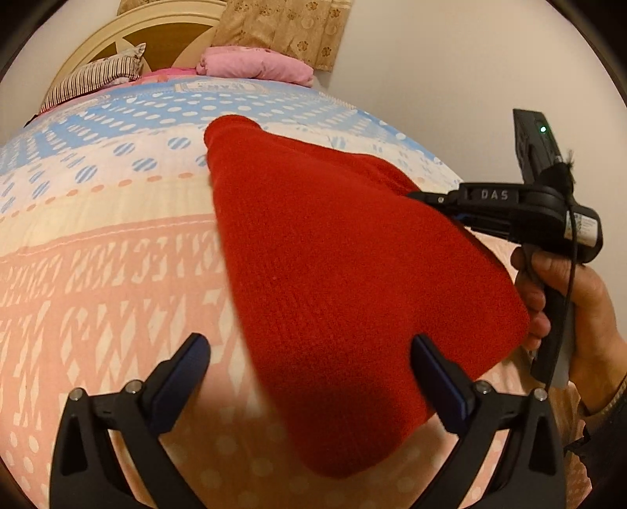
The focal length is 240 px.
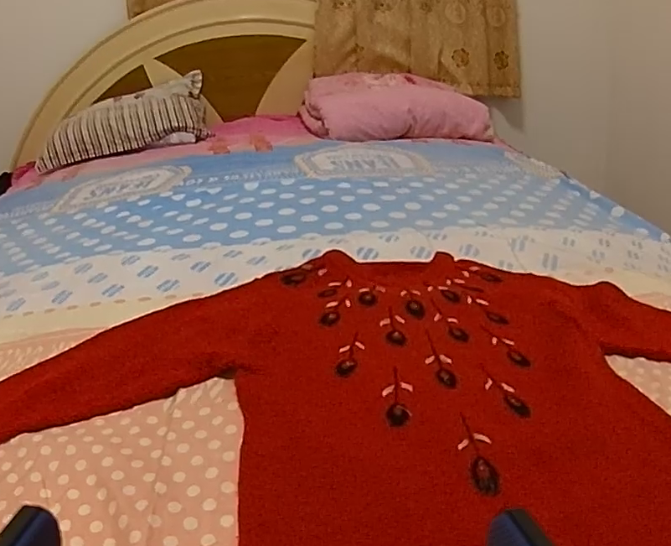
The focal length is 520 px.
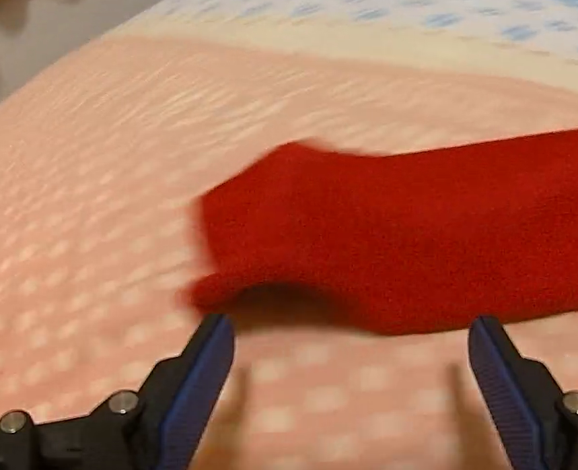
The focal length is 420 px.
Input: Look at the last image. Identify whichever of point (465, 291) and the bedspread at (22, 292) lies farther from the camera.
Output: The bedspread at (22, 292) is farther.
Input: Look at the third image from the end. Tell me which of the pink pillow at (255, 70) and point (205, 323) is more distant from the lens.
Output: The pink pillow at (255, 70) is the more distant one.
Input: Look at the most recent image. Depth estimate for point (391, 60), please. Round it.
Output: Approximately 29 cm.
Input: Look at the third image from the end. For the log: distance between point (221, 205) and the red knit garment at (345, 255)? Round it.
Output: That's roughly 9 cm.
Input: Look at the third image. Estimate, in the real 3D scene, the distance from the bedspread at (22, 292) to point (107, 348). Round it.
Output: About 8 cm.
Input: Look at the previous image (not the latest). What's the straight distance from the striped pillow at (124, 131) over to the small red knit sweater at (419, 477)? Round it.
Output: I'd say 162 cm.
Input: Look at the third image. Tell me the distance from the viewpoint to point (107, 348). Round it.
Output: 16 cm.
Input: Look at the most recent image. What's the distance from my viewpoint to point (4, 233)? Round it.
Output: About 23 cm from the camera.
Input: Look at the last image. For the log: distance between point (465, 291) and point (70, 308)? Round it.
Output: Straight line: 18 cm.
